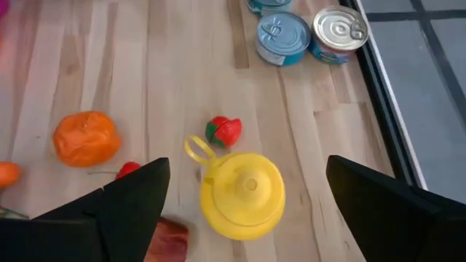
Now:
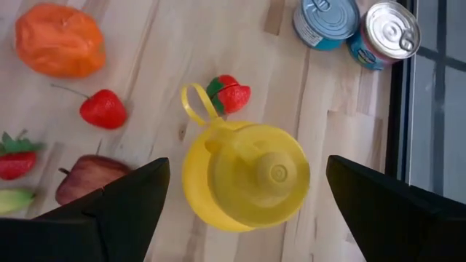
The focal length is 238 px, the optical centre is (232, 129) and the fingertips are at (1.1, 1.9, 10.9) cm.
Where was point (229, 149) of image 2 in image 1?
[219, 180]
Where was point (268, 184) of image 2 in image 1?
[246, 194]
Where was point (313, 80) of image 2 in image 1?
[291, 92]
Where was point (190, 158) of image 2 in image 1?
[202, 194]
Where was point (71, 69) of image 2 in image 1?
[99, 156]
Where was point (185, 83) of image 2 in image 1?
[186, 135]
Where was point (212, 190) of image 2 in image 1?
[218, 211]
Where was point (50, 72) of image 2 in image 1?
[84, 164]
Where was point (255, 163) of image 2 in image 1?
[235, 183]
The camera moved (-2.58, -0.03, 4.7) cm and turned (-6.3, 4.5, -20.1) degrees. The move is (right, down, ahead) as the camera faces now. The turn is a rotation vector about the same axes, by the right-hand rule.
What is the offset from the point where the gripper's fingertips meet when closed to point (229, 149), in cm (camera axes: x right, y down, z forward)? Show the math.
In image 1: (219, 180)
Lens distortion: small
Corrected for the turn = (219, 180) rotated by (6.3, -4.5, 20.1) degrees = (189, 143)
Disparity in x = 189 - 229 = -40 px
Pixels from centre = 189 - 232 = -43 px
Depth = (focal length × move right - pixels from centre × move ahead) / disparity = (238 × (-2.58) - (-43) × 4.7) / (-40) = (-614.04 - (-202.1)) / (-40) = -411.94 / (-40) = 10.3 cm
Right of the camera = (x - centre x) × depth / focal length = (229 - 232) × 10.3 / 238 = -0.1 cm
Down from the camera = (y - centre y) × depth / focal length = (149 - 129) × 10.3 / 238 = 0.9 cm
From the fingertips = (right, down, depth) - fingertips = (-0.1, 0.9, 10.3) - (1.1, 1.9, 10.9) = (-1.2, -1.0, -0.6) cm
If I closed now, would that point be between the fingertips? maybe
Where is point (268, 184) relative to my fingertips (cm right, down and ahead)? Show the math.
In image 1: (246, 194)
Lens distortion: small
Corrected for the turn = (246, 194) rotated by (6.3, -4.5, 20.1) degrees = (209, 165)
Disparity in x = 209 - 268 = -59 px
Pixels from centre = 209 - 232 = -23 px
Depth = (focal length × move right - pixels from centre × move ahead) / disparity = (238 × (-2.58) - (-23) × 4.7) / (-59) = (-614.04 - (-108.1)) / (-59) = -505.94 / (-59) = 8.6 cm
Right of the camera = (x - centre x) × depth / focal length = (268 - 232) × 8.6 / 238 = 1.3 cm
Down from the camera = (y - centre y) × depth / focal length = (184 - 129) × 8.6 / 238 = 2.0 cm
From the fingertips = (right, down, depth) - fingertips = (1.3, 2.0, 8.6) - (1.1, 1.9, 10.9) = (0.2, 0.1, -2.3) cm
If I closed now, would that point be between the fingertips? yes
